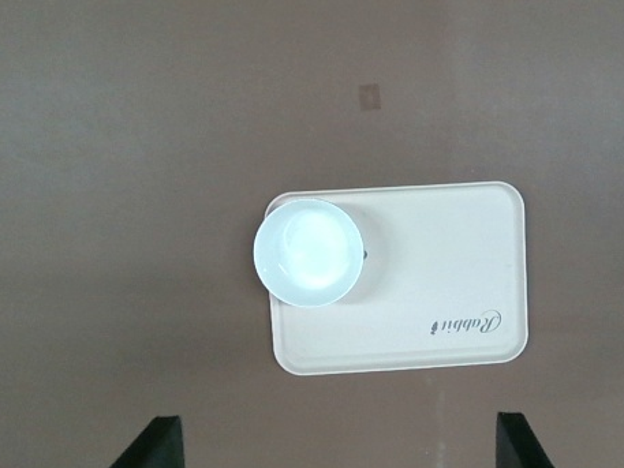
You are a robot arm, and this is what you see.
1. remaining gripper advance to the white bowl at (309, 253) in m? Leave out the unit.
0.442
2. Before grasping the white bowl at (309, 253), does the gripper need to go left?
Yes.
